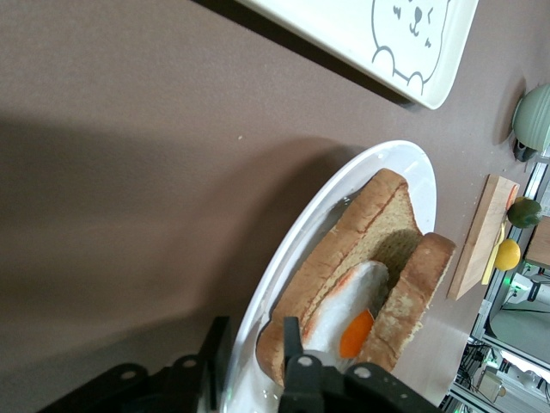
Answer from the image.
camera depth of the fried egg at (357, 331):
19 cm
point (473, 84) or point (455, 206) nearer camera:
Point (473, 84)
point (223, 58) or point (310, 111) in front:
Point (223, 58)
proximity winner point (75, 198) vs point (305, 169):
Point (75, 198)
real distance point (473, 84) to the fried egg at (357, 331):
32 cm
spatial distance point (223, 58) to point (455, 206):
44 cm
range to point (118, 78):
10 cm
